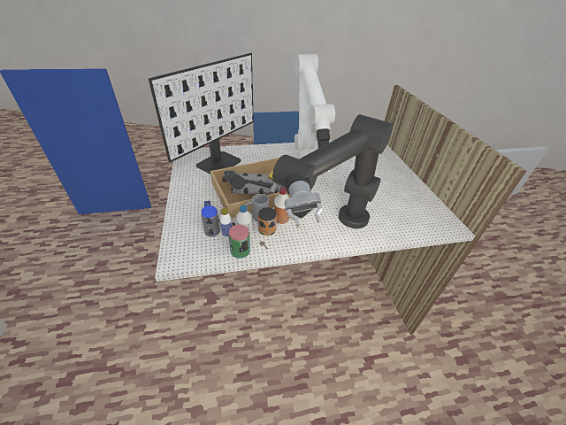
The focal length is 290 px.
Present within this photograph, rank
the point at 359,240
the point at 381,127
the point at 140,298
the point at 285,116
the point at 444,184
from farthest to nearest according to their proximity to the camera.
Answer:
the point at 285,116 → the point at 140,298 → the point at 444,184 → the point at 359,240 → the point at 381,127

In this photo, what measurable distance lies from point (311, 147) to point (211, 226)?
70.3 centimetres

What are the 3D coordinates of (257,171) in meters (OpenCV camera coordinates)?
(-0.137, -0.224, 1.581)

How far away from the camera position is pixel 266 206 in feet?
4.141

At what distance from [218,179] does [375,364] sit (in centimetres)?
141.3

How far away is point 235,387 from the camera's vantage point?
160.5 cm

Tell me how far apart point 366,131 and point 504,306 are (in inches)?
76.91

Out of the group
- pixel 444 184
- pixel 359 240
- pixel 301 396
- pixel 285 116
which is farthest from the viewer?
pixel 285 116

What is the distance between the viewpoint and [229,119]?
1.577m

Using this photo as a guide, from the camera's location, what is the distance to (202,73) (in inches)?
51.83

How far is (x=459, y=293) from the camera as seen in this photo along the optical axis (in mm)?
2138

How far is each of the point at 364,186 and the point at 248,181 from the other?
0.564 meters

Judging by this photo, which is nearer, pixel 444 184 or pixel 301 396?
pixel 444 184

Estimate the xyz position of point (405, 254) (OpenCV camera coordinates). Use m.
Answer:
(0.780, 0.267, 1.845)

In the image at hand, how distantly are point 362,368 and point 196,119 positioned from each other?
165.5 cm

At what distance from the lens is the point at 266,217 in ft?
3.879

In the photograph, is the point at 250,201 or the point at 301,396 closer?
the point at 250,201

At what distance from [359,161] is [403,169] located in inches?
29.92

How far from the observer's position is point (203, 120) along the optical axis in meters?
1.436

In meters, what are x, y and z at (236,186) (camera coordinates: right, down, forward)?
(-0.206, -0.116, 1.286)

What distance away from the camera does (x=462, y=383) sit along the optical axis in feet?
5.479

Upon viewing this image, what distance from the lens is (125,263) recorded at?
221.3 centimetres

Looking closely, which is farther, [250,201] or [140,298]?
[140,298]
